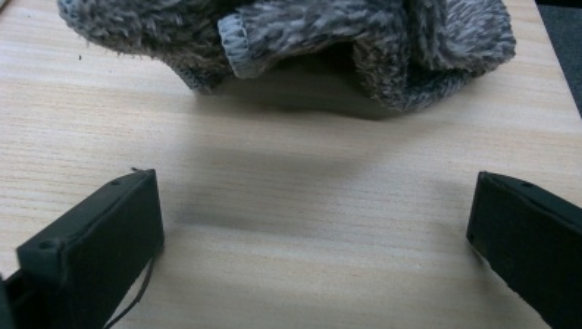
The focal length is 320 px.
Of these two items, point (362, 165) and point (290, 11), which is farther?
point (362, 165)

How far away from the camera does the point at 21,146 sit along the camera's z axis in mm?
112

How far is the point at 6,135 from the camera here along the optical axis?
0.372 feet

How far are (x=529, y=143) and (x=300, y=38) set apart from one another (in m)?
0.097

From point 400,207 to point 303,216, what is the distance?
32 millimetres

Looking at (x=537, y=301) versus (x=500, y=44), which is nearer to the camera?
(x=537, y=301)

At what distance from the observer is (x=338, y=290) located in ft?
0.308

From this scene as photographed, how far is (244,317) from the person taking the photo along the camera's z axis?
0.090m

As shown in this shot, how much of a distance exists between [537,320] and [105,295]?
0.109m

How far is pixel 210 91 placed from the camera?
122 millimetres

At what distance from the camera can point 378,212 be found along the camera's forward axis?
0.104 metres

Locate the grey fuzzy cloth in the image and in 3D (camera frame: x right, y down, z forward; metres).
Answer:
(299, 34), at (0.002, -0.031, 0.075)

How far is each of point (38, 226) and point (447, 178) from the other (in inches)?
5.31

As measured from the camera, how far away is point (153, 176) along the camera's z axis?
0.259 ft

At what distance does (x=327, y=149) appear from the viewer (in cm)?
11.4

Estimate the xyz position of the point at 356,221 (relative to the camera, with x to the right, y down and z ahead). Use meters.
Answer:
(0.021, 0.018, 0.103)

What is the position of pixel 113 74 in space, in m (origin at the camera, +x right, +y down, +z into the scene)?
(-0.072, -0.037, 0.127)

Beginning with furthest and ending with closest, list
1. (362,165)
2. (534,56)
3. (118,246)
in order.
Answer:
(534,56) > (362,165) > (118,246)
